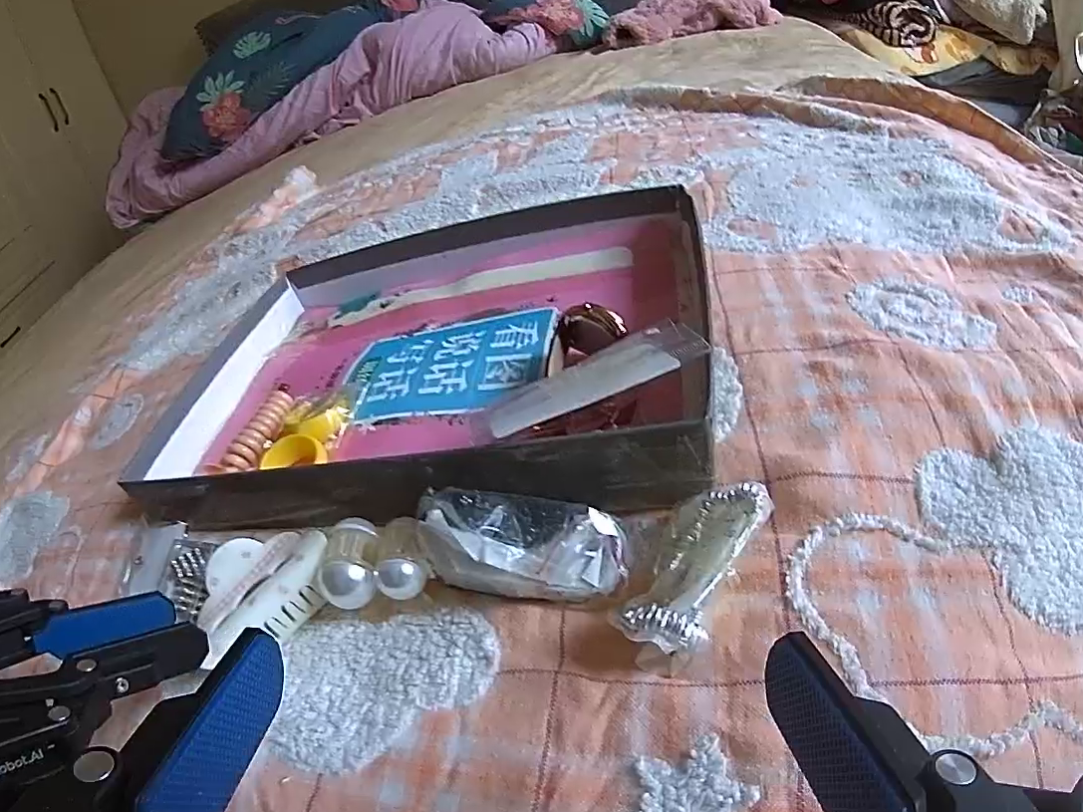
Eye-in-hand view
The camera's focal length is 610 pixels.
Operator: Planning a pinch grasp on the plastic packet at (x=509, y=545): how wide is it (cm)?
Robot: Somewhere near 3.5 centimetres.
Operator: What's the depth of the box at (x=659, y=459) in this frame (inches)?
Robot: 8.1 inches, roughly.
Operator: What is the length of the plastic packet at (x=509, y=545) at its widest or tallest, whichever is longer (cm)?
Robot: Best guess, 7.2 centimetres.
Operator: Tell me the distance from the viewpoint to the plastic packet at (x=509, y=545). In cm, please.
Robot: The camera is 20.7 centimetres from the plastic packet at (x=509, y=545).
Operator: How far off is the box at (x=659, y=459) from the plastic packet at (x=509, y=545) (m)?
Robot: Approximately 0.058 metres.
